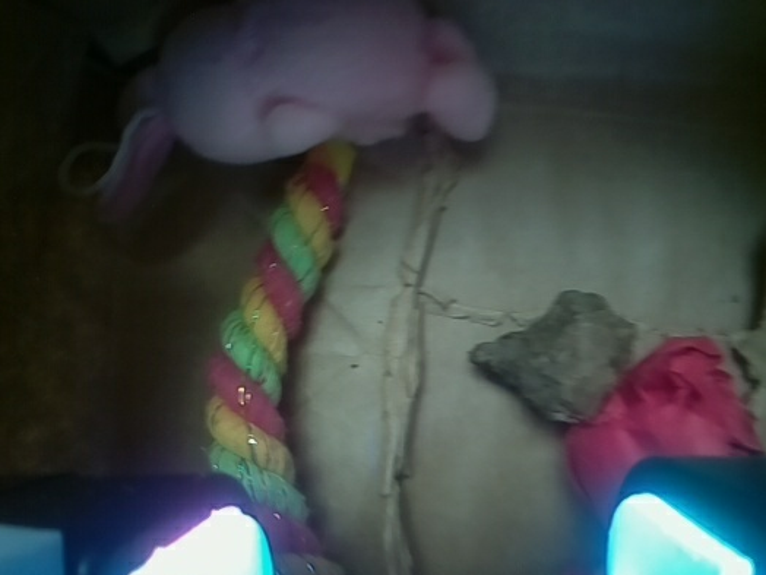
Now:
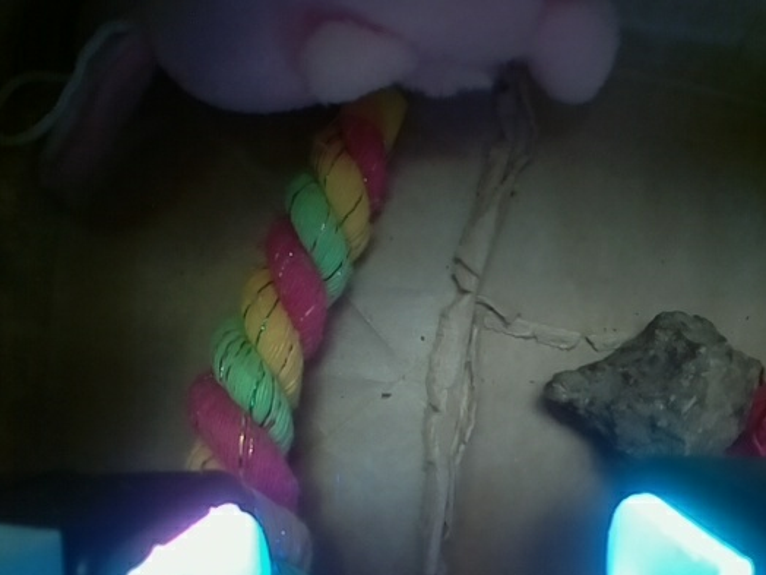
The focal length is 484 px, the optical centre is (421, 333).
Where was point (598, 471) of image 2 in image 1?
[522, 420]
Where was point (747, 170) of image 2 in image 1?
[642, 172]
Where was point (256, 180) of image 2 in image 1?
[252, 212]
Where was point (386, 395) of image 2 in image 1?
[354, 366]
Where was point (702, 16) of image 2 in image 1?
[585, 54]
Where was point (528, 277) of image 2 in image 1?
[460, 271]
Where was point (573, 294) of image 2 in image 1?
[497, 282]
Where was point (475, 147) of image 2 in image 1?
[415, 174]
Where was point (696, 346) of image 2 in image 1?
[575, 313]
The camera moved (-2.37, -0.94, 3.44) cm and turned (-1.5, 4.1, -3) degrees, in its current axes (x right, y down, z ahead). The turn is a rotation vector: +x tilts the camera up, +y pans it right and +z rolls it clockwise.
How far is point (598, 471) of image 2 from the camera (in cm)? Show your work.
Match in image 1: (522, 420)
Lens distortion: small
Corrected for the turn = (522, 420) rotated by (1.5, -4.1, 3) degrees = (482, 410)
Parallax in x = 482 - 598 = -116 px
Pixels from centre = 482 - 421 = 61 px
Depth = (focal length * move right - pixels from centre * move ahead) / parallax = (484 * (-2.37) - 61 * 3.44) / (-116) = (-1147.08 - 209.84) / (-116) = -1356.92 / (-116) = 11.7 cm
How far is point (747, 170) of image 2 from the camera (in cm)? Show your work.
Match in image 1: (642, 172)
Lens distortion: too large to triangulate
Depth by eye: about 12.4 cm
